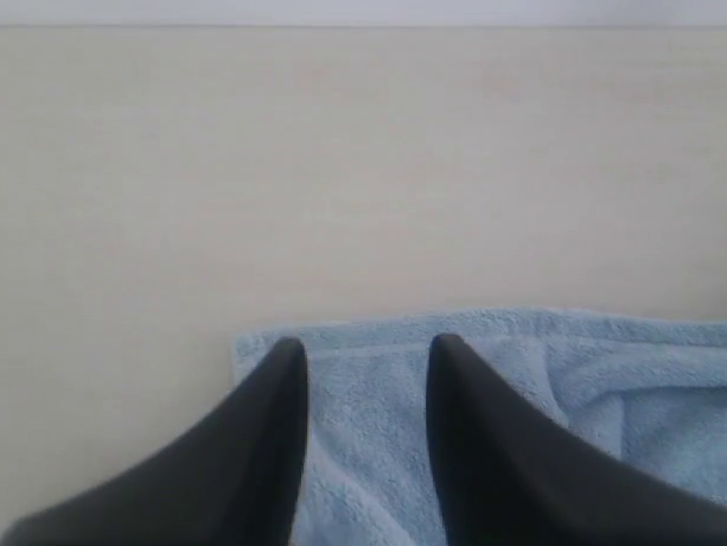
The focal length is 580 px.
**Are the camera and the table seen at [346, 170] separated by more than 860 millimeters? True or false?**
false

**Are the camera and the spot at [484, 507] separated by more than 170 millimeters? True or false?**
false

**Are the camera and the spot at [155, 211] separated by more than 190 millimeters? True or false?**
true

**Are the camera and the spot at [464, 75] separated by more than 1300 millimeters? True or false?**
false

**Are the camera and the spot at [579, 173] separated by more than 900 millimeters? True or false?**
false

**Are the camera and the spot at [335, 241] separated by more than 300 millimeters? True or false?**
true

